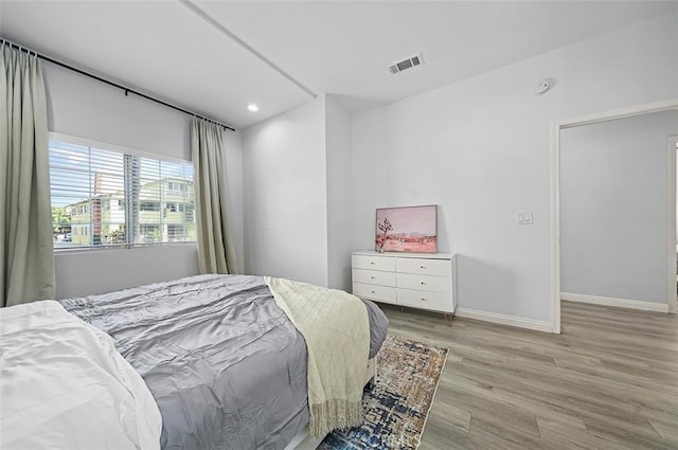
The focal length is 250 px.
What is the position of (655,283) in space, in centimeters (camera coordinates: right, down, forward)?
(374, 69, 290)

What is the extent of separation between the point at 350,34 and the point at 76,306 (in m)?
2.83

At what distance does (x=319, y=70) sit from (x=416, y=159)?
1557 millimetres

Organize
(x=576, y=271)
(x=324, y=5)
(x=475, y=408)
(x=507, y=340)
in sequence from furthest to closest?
(x=576, y=271)
(x=507, y=340)
(x=324, y=5)
(x=475, y=408)

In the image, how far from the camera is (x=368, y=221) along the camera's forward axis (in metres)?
3.52

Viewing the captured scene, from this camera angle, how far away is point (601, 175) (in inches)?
126

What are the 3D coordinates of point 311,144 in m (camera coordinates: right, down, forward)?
(-0.36, -1.07, 3.25)

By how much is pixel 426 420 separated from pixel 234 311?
48.9 inches

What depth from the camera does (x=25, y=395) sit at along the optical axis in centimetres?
61

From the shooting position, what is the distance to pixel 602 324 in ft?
8.39

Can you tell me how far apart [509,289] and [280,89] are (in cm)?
345

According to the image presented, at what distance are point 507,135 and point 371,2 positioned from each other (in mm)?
1885

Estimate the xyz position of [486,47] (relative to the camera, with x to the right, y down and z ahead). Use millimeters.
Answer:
(1406, -1693, 2336)

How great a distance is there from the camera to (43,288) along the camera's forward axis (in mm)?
2160

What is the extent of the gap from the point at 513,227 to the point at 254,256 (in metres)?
3.49

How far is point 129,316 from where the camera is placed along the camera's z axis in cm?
135

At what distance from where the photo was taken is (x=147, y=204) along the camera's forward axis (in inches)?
120

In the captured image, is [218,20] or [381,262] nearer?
[218,20]

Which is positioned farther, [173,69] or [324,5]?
[173,69]

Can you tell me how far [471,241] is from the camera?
9.30 feet

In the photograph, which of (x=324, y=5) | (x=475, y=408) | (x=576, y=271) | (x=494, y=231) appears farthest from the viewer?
(x=576, y=271)

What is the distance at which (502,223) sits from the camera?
2.66 metres

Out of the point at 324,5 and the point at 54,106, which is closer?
the point at 324,5
